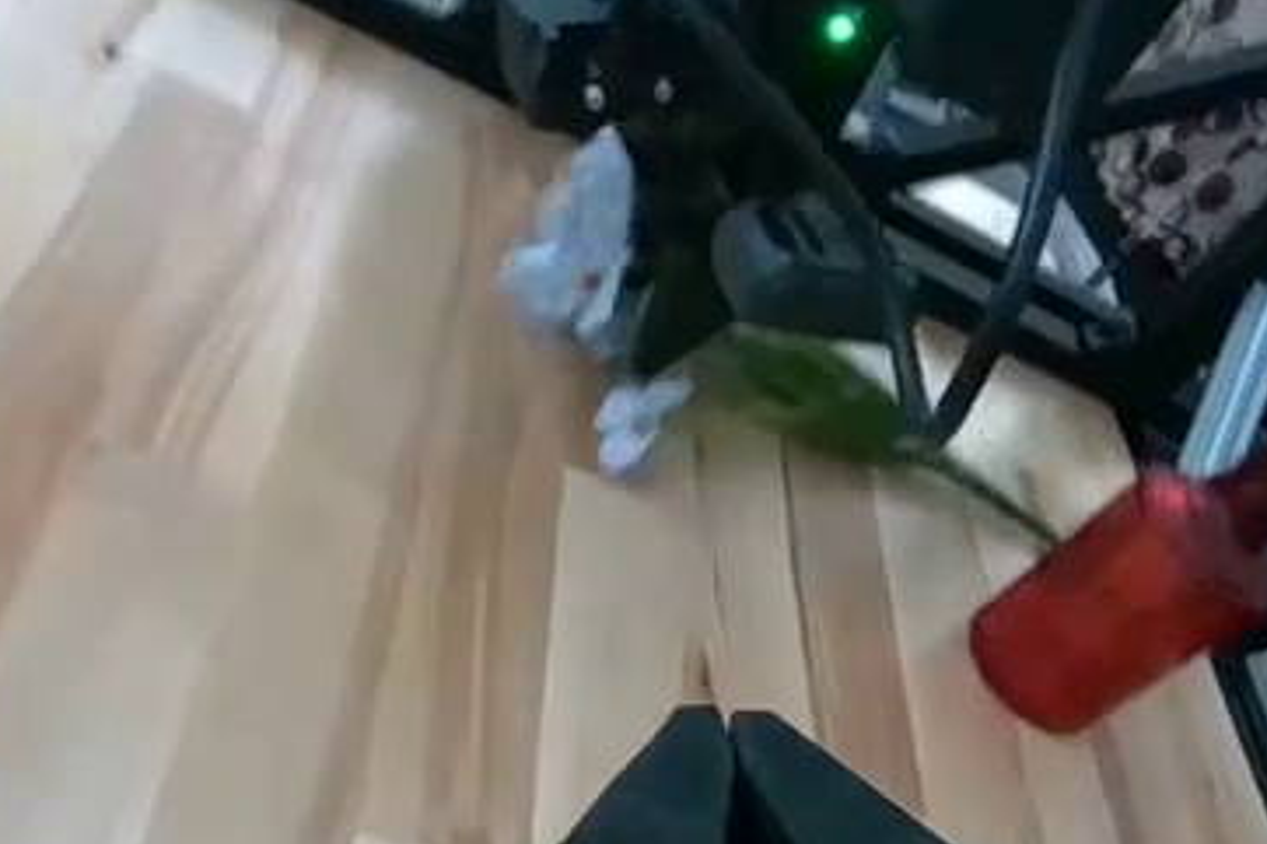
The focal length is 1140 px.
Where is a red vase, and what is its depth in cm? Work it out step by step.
Location: (1153, 590)
Edges: (1096, 513), (1210, 650)
Size in the image = √((1210 − 1096)² + (650 − 513)²) = 178 px
Physical size ≈ 5.8 cm
Distance from the camera = focal length × physical size / size in the image = 1140 × 5.8 / 178 = 37.1 cm
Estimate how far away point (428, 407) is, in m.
0.356
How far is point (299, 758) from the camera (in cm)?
26.6
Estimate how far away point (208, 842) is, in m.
0.244
